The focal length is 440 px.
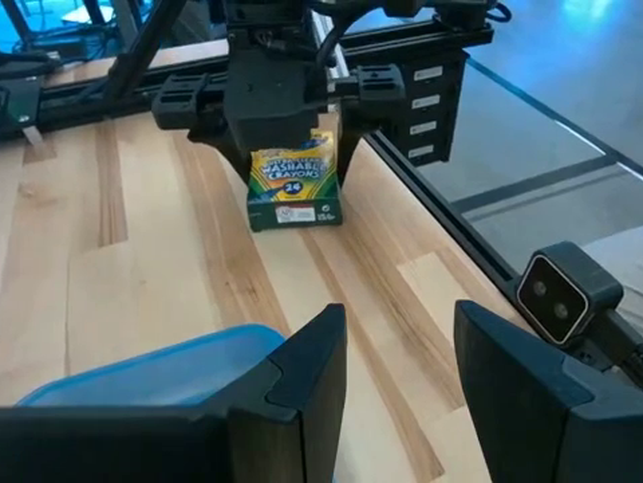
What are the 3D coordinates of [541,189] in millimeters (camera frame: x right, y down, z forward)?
(924, -217, 1744)

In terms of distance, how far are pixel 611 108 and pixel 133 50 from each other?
8.280 ft

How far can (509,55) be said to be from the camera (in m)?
2.774

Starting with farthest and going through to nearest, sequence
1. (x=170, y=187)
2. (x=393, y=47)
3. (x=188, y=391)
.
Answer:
1. (x=393, y=47)
2. (x=170, y=187)
3. (x=188, y=391)

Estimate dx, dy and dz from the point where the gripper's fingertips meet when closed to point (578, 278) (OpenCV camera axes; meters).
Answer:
(0.121, 0.000, 0.117)

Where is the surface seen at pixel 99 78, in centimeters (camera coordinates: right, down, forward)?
(-25.9, -19.1, 53.3)

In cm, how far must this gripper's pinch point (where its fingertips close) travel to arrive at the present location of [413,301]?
19.1

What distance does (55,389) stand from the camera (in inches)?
8.56

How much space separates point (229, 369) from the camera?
25.4cm

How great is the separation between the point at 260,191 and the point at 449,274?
157 millimetres

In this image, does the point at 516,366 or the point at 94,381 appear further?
the point at 94,381

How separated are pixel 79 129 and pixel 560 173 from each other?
1.866m

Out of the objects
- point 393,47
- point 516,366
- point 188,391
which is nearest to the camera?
point 516,366

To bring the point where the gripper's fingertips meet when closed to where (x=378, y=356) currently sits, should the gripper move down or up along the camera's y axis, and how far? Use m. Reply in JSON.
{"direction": "down", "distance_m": 0.050}

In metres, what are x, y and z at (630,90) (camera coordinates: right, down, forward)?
(1.770, -0.867, 2.332)

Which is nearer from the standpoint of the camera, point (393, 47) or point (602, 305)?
point (602, 305)

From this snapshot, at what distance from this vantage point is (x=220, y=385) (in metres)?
0.256

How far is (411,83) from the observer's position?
61.1 centimetres

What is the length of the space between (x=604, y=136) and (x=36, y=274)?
2.373m

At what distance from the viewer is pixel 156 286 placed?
32.0 centimetres

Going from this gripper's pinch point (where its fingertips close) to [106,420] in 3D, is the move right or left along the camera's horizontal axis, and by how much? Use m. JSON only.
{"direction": "left", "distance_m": 0.037}

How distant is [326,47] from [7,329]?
0.280 metres

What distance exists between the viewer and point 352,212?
0.364 metres

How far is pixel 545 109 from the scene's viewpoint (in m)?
2.241

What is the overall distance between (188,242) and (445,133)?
18.98 inches

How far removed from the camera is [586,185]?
173.9 cm
